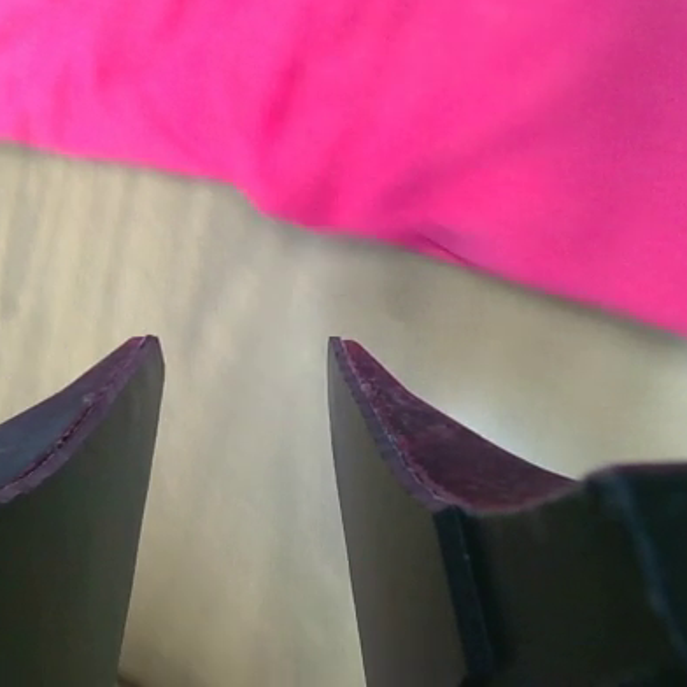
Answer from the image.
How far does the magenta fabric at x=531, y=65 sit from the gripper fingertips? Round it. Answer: 13 centimetres
